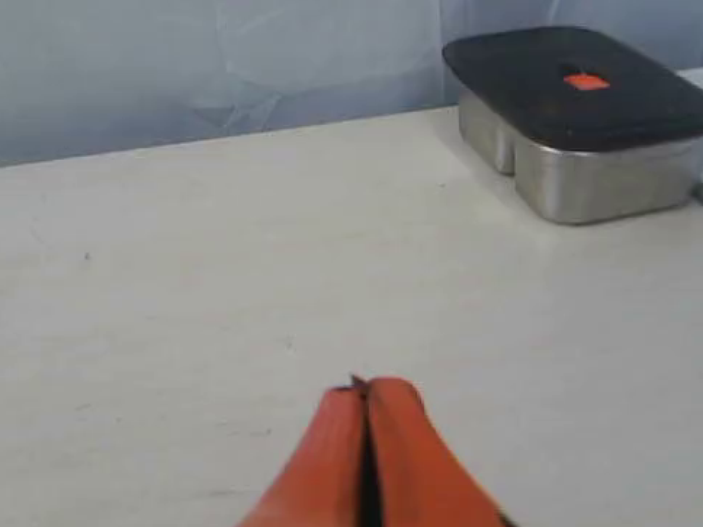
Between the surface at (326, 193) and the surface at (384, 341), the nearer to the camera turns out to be the surface at (384, 341).
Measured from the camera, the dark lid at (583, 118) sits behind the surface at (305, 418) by 0.132m.
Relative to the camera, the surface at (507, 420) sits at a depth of 0.357m.
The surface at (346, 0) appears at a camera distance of 0.686m.
